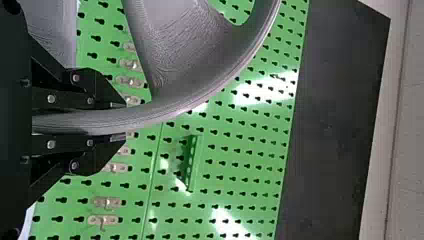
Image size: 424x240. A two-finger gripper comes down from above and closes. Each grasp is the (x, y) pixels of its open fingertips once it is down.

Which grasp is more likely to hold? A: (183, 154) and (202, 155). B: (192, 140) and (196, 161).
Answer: A

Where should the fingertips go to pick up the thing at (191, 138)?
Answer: [[183, 154], [201, 169]]

